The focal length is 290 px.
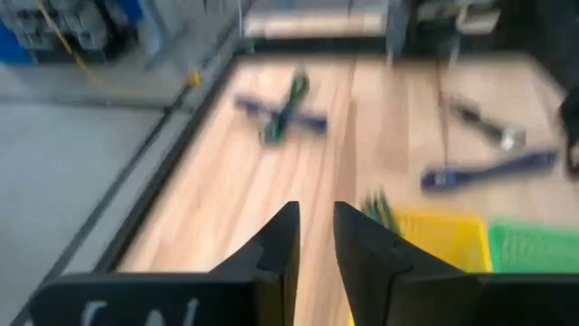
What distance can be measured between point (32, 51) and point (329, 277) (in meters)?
3.524

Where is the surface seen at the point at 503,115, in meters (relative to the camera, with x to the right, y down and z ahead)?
(0.309, -0.074, 0.424)

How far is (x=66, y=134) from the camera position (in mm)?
2026

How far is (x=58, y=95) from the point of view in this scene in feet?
7.790

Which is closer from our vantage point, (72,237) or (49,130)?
(72,237)

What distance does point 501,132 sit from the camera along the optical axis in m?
0.402

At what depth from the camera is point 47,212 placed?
62.81 inches

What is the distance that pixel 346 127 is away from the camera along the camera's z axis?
1.495ft

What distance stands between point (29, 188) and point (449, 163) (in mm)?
2232

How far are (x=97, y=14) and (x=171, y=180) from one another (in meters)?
2.805

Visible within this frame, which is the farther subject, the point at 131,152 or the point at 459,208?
the point at 131,152

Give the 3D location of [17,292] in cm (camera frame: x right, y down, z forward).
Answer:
(-124.8, 57.3, 132.2)

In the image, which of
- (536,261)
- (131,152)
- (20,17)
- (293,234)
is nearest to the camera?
(293,234)

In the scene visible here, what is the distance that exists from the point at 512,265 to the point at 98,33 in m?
3.129

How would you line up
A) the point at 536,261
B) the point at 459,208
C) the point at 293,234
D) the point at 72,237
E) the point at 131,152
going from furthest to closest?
the point at 131,152 → the point at 72,237 → the point at 459,208 → the point at 536,261 → the point at 293,234

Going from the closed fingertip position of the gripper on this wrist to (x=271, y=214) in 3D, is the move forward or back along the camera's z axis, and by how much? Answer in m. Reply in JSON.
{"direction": "forward", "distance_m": 0.269}

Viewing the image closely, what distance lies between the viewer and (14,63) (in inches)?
110.96

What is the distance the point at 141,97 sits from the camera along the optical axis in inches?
85.98

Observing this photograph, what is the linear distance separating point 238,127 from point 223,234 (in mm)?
196

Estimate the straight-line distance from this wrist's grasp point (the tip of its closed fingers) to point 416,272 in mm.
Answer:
53

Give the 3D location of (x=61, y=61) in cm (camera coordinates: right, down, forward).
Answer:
(-213.2, -97.0, 268.3)

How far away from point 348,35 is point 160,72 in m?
2.186

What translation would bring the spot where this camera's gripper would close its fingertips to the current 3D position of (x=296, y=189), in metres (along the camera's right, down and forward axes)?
(-0.004, 0.013, 0.286)

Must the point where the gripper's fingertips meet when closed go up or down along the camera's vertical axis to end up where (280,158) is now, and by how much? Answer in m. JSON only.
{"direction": "up", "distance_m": 0.031}

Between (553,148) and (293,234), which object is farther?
(553,148)

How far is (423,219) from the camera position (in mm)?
288

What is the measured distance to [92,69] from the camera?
256.9 centimetres
